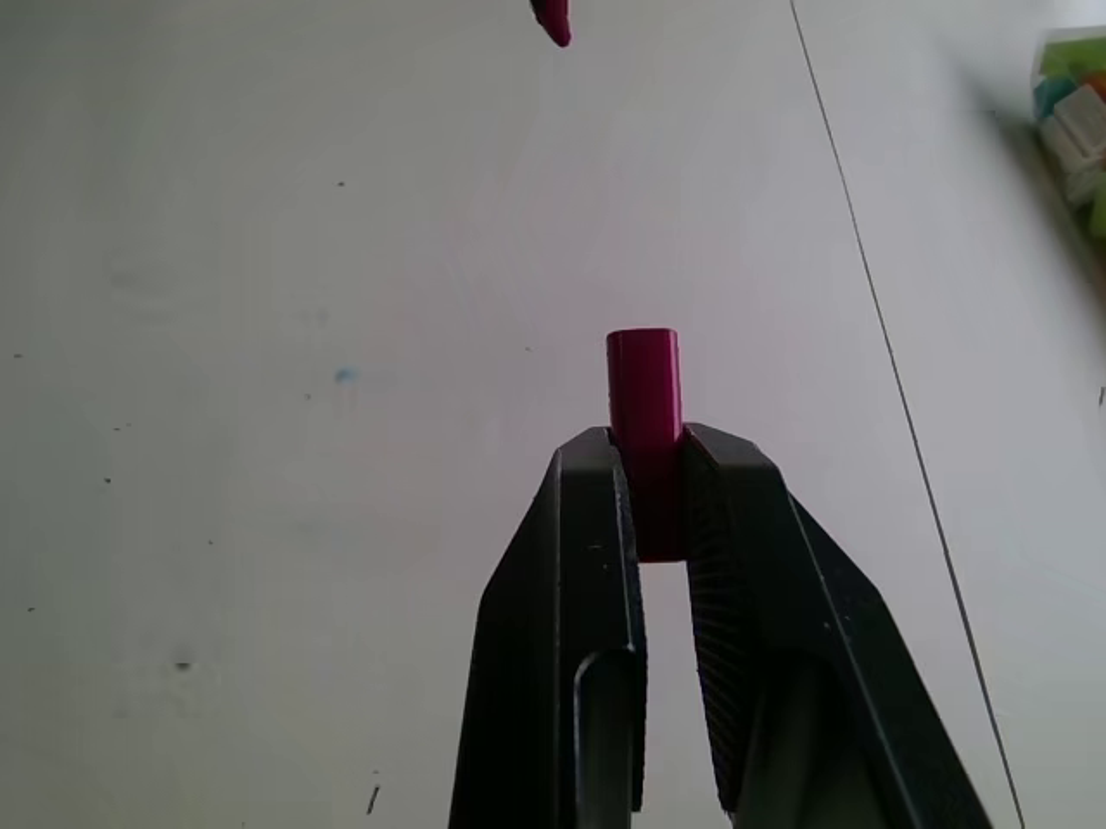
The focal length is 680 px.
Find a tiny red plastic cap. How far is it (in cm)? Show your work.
Location: (643, 354)
Edges: (641, 329), (654, 560)
Apparent size = sqrt((654 - 641)**2 + (560 - 329)**2) = 231 px
True size ~ 3.2 cm
Distance from the camera = focal length * true size / apparent size = 680 * 3.2 / 231 = 9.4 cm
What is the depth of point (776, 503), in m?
0.07
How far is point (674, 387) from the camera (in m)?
0.10
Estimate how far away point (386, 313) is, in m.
0.18
